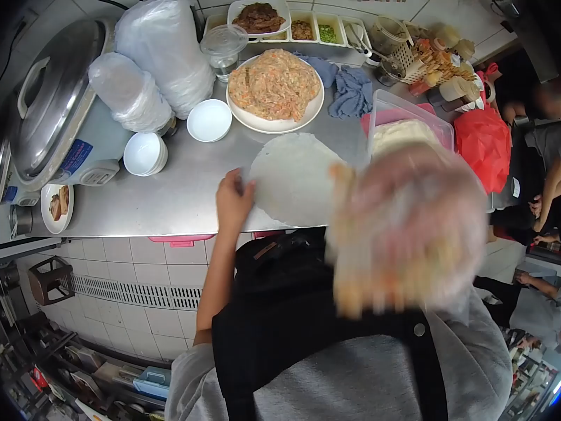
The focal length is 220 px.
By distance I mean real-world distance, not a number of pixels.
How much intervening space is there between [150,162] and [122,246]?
129.4 centimetres

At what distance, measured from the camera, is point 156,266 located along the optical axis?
1293 millimetres

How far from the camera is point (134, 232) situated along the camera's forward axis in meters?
0.493

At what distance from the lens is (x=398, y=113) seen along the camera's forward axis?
1.676ft

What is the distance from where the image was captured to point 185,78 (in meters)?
0.354

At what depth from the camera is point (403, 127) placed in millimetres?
469

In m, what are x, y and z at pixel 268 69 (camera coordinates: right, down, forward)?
(-0.027, -0.299, 0.386)

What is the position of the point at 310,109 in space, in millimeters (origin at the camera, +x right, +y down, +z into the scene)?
(75, -251, 492)

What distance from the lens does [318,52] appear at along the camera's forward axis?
474 mm

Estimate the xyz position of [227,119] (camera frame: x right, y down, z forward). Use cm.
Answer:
(-12.0, -20.4, 44.5)

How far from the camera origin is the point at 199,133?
0.448 m

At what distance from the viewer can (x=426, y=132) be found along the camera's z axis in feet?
1.505

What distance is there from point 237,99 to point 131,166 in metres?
0.299

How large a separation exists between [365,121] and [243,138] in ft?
1.062

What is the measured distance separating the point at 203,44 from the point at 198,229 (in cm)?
43.1

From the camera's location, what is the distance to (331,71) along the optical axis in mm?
480
